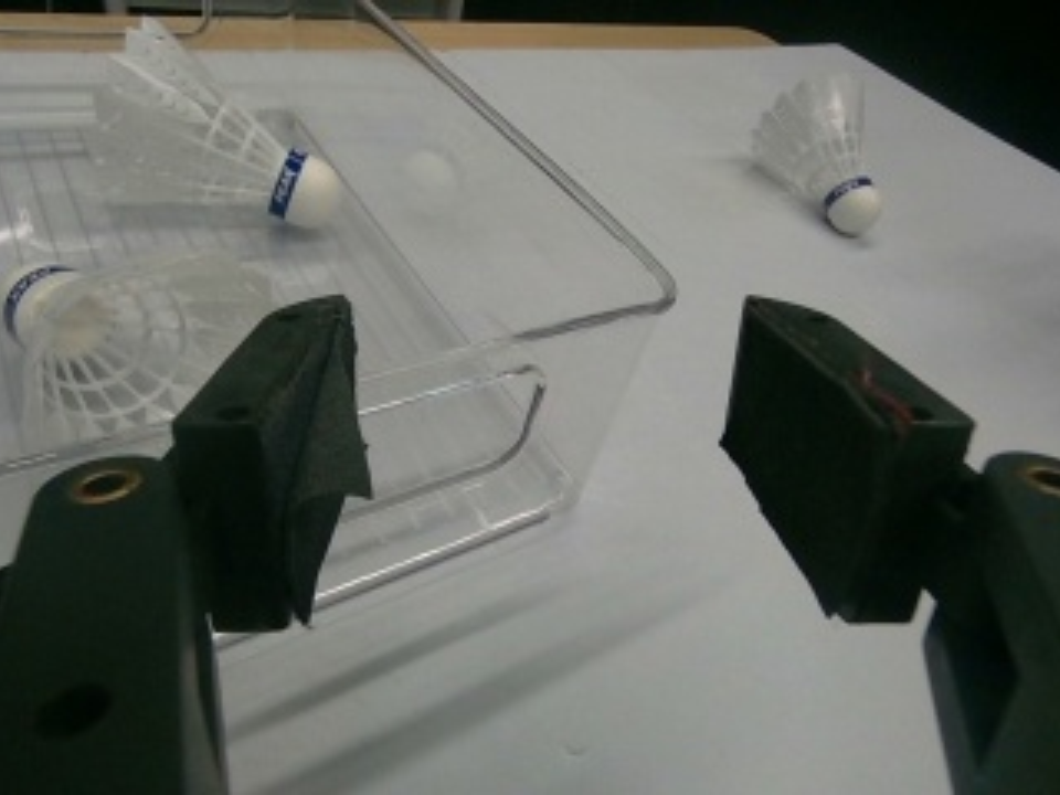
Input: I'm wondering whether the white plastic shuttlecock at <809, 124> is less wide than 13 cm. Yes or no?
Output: yes
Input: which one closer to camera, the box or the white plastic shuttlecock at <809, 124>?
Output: the box
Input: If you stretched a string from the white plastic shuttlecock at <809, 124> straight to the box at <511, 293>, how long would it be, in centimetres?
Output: ~24.3 cm
